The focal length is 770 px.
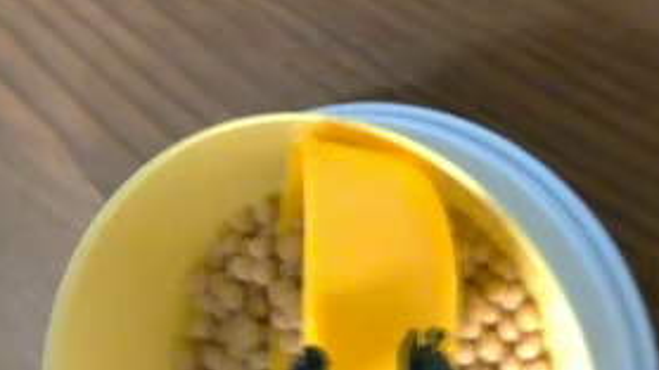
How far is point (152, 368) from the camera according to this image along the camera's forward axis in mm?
191

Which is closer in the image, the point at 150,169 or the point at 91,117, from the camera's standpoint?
the point at 150,169

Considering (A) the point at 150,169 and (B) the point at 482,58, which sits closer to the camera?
(A) the point at 150,169

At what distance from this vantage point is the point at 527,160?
0.20m

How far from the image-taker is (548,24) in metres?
0.22

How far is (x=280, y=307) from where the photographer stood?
0.19 metres

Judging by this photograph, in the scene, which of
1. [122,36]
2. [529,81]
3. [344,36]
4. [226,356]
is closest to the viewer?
[226,356]

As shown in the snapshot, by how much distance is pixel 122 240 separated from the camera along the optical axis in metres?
0.17

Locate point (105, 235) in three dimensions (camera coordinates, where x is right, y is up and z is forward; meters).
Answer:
(-0.049, -0.011, 0.171)

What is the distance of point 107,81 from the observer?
27.6 cm

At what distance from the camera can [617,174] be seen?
209 mm

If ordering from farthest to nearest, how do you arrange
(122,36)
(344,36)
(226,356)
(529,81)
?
1. (122,36)
2. (344,36)
3. (529,81)
4. (226,356)

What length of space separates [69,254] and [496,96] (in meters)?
0.16

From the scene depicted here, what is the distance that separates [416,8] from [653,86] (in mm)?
72

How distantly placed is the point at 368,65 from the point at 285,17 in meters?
0.03

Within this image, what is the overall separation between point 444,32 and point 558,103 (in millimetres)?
40

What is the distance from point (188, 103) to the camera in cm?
26.3

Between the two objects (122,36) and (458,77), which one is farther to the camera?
(122,36)

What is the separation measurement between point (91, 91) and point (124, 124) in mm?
20

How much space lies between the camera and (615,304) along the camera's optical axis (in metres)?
0.18

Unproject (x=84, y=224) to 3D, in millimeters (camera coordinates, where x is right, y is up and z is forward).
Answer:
(-88, -14, 279)

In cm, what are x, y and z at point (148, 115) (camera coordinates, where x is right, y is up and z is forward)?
(-6.3, 2.5, 26.9)

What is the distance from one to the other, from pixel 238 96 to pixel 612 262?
130 millimetres
